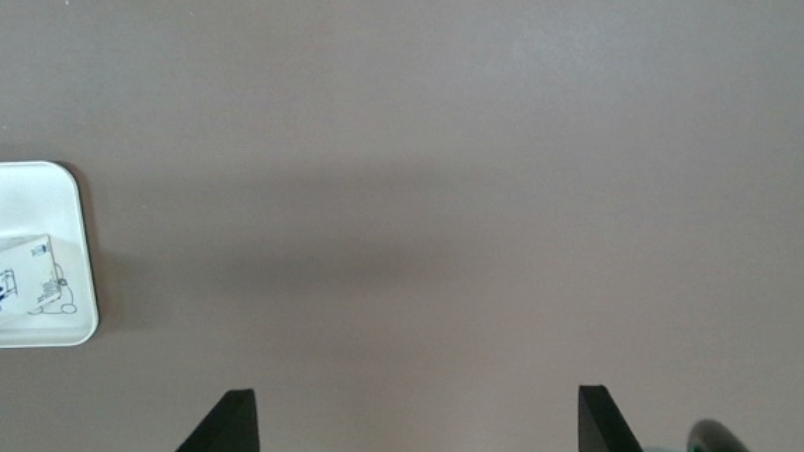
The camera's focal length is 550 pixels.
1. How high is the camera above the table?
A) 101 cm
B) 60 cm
B
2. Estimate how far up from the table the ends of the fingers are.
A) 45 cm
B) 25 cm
A
